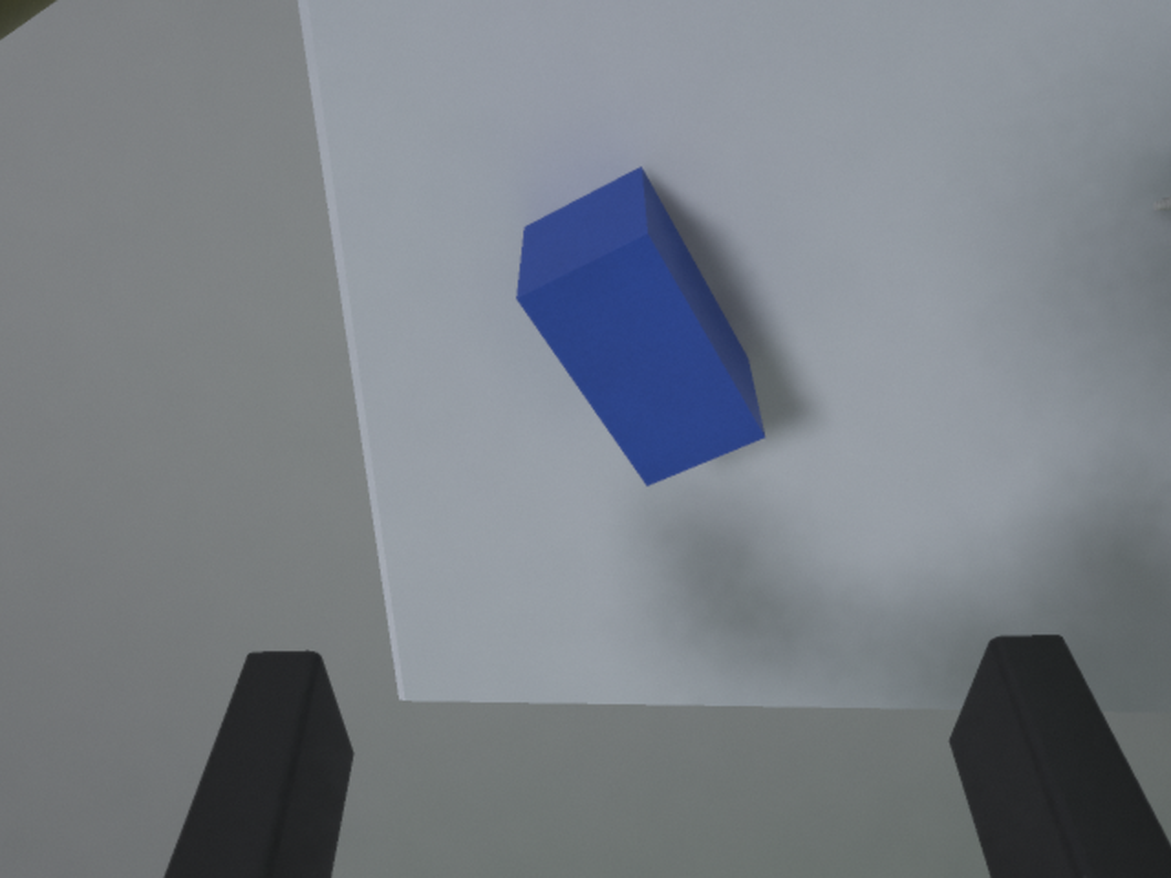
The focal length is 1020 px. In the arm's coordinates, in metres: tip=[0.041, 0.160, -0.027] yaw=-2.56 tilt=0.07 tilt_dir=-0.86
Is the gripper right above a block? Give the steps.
Block: pixel (639, 328)
Where the gripper would land: (635, 392)
Error right in the picture ≈ 0.000 m
Error up in the picture ≈ 0.012 m
Picture right, in the arm's axes = (cos(yaw), sin(yaw)) = (cos(-2.56), sin(-2.56)) = (-0.836, -0.549)
Picture up, in the arm's axes = (-sin(yaw), cos(yaw)) = (0.549, -0.836)
Move = error right * picture right + error up * picture up = 0.000 * (-0.836, -0.549) + 0.012 * (0.549, -0.836) = (0.007, -0.010) m
New position = tip + move = (0.041, 0.160) + (0.007, -0.010) = (0.048, 0.150) m
Distance to move = sqrt(0.007^2 + (-0.010)^2) = 0.012 m
Lined up (within 0.02 m)? 0.012 < 0.02, so yes
